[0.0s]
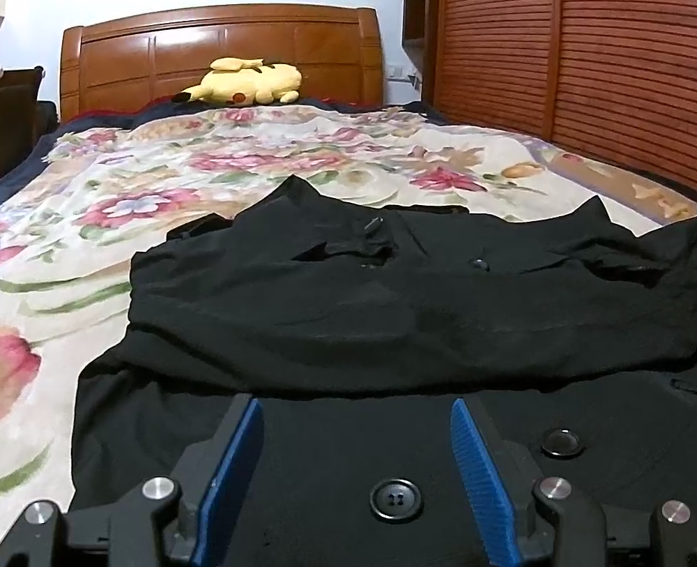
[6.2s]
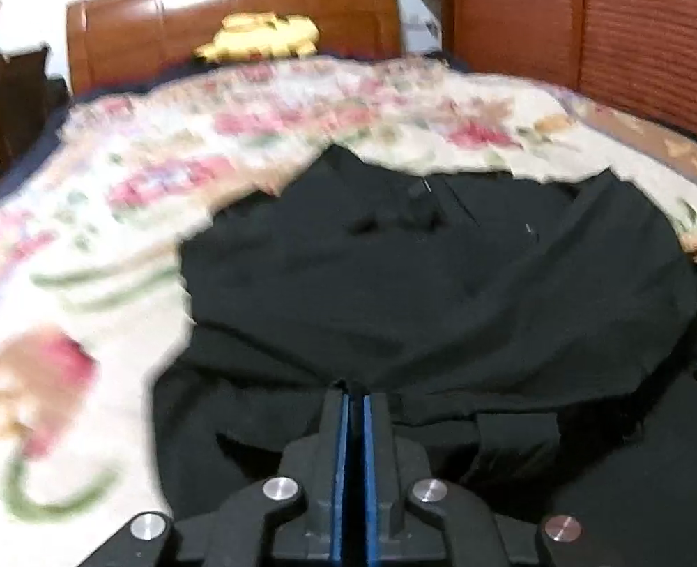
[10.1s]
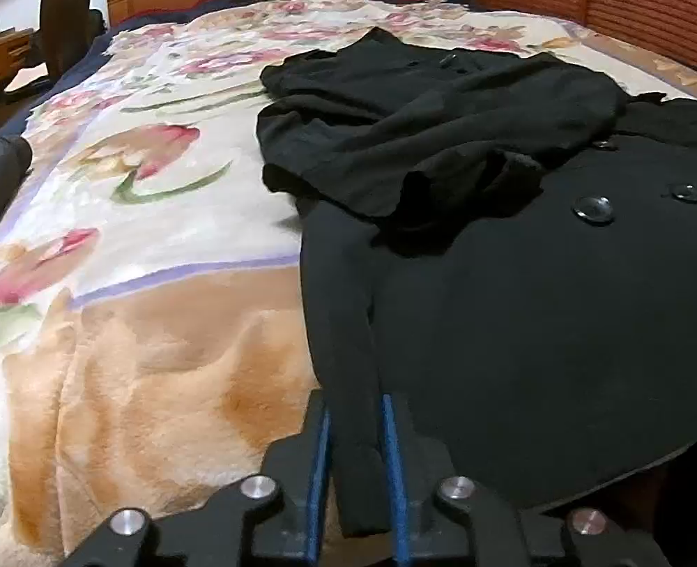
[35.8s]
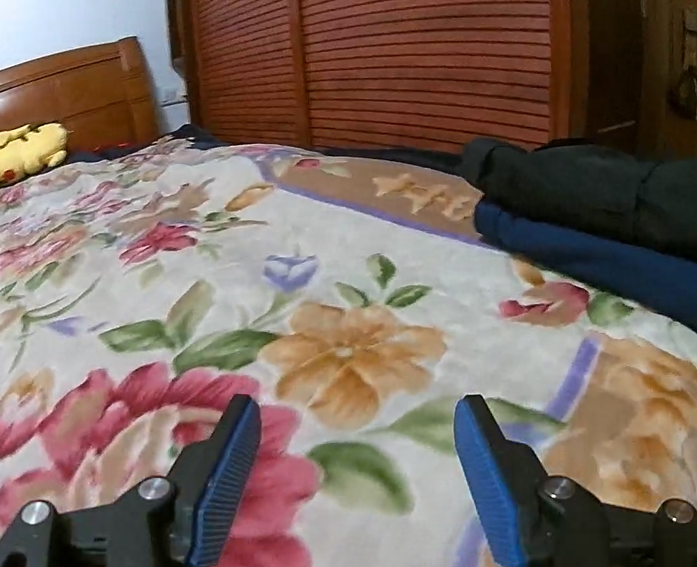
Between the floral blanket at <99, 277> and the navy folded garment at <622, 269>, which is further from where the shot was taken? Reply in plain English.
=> It's the floral blanket.
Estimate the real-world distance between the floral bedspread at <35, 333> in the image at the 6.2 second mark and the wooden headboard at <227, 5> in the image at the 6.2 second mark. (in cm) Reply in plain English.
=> My estimate is 164.4 centimeters.
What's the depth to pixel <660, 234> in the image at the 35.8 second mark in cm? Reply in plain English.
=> I'd say 30.2 centimeters.
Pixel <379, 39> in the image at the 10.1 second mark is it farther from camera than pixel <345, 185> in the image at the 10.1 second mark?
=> yes
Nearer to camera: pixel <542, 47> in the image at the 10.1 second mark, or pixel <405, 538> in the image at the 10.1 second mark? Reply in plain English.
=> Going with pixel <405, 538> in the image at the 10.1 second mark.
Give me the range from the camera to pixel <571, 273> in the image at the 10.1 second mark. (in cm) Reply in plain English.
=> Somewhere near 16.1 centimeters.
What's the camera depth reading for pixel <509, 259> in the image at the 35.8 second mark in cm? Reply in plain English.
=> It's roughly 44.3 centimeters from the lens.
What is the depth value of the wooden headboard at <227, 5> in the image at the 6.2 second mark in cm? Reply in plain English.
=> It's roughly 144.3 centimeters from the lens.
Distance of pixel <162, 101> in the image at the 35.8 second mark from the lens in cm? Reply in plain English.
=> It's 175.5 centimeters away.
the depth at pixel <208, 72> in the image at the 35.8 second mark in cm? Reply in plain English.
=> I'd say 137.6 centimeters.
